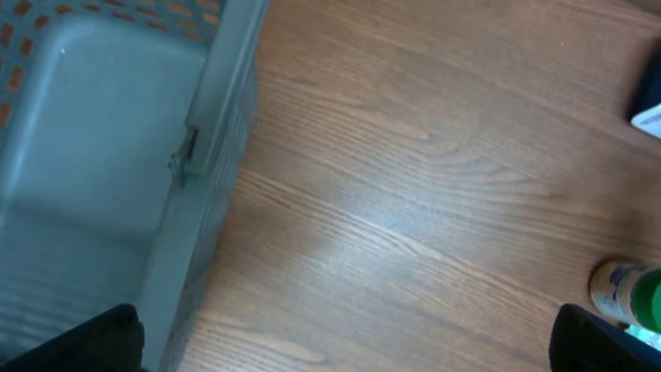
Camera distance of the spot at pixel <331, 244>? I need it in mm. about 430 mm
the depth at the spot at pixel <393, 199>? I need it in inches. about 17.3 in
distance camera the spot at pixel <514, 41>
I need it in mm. about 461 mm
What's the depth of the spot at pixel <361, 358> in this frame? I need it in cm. about 42.4 cm
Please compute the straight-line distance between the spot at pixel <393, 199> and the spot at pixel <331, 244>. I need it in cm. about 8.9 cm
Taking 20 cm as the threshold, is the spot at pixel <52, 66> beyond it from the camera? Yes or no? yes
